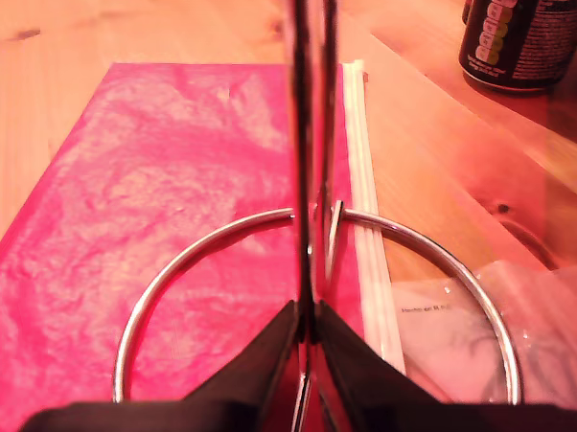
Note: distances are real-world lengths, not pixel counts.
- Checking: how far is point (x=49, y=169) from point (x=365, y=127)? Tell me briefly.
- I get 0.175 meters.
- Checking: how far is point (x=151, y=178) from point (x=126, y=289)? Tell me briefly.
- I get 0.070 meters.
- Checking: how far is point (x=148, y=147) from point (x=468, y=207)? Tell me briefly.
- I get 0.173 meters.
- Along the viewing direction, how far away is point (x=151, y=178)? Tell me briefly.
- I'd say 0.228 meters.
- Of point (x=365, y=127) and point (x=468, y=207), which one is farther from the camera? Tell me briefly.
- My answer is point (x=365, y=127).
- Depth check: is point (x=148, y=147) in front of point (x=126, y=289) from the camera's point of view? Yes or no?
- no
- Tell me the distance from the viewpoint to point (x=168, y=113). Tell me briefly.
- Point (x=168, y=113) sits about 0.270 meters away.
